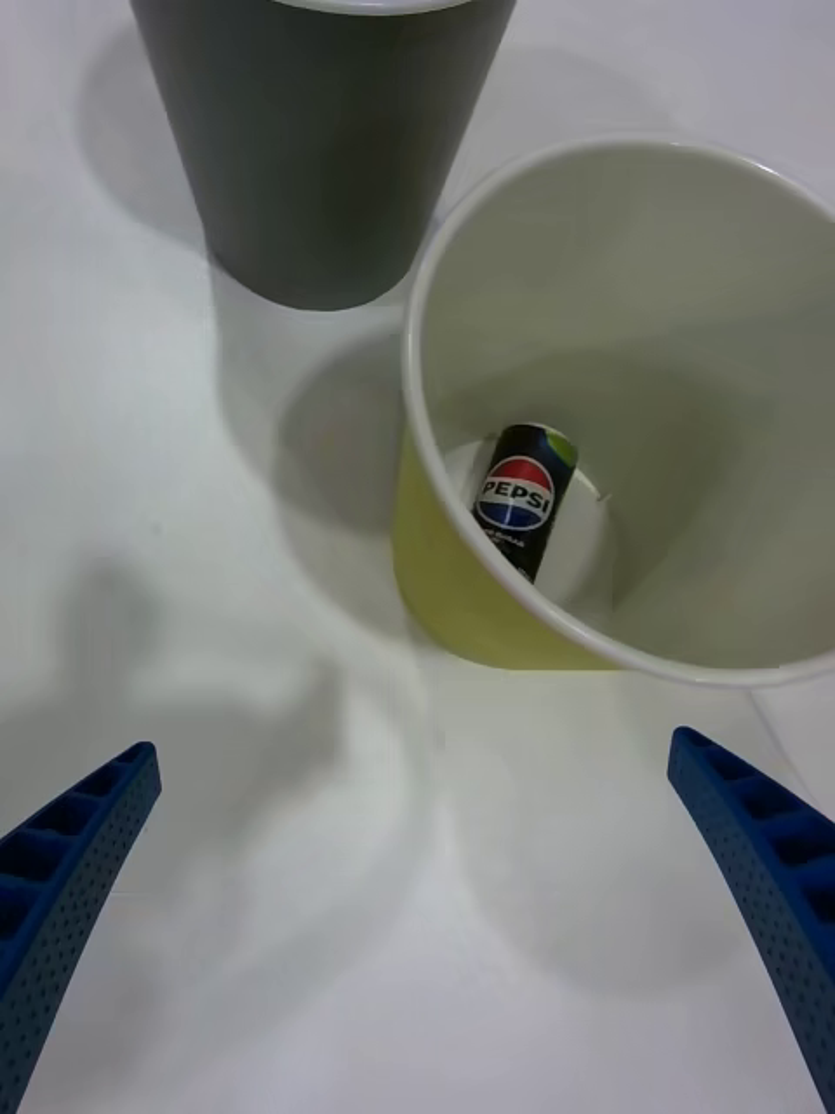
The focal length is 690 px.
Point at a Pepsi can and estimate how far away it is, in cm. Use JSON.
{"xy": [522, 498], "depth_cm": 39.6}
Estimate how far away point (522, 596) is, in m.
0.195
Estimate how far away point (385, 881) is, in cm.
38.7
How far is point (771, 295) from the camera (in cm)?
29.3
